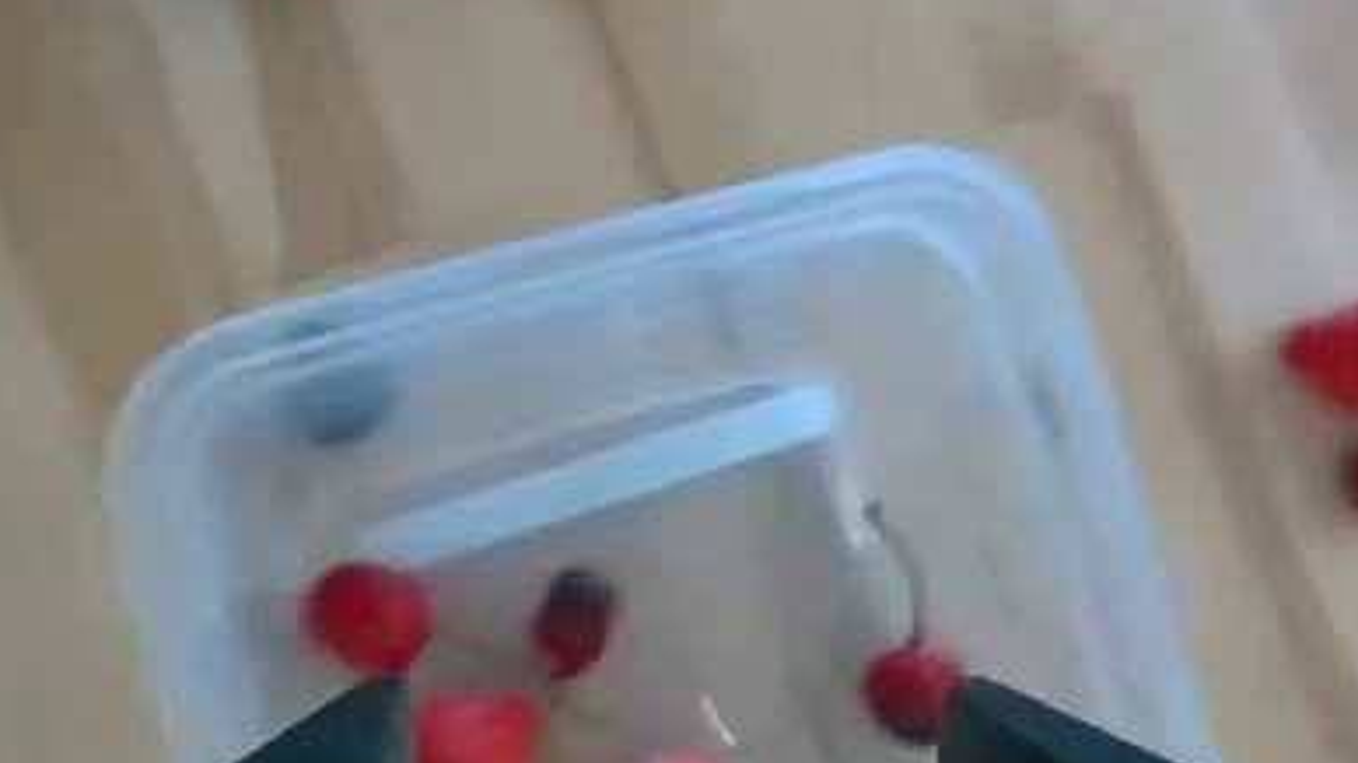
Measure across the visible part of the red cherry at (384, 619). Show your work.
Real size ≈ 2.7 cm
Edge pixels: (306, 619), (432, 619)
Apparent size = 432 − 306 = 126 px
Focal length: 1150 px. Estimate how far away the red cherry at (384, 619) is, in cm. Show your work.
Depth = focal length × real size ÷ apparent size = 1150 × 2.7 ÷ 126 = 24.6 cm
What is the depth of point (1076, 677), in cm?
27.0
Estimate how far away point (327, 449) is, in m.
0.25
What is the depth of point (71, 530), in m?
0.25
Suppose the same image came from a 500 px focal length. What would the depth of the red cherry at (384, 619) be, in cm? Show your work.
Depth = focal length × real size ÷ apparent size = 500 × 2.7 ÷ 126 = 10.7 cm
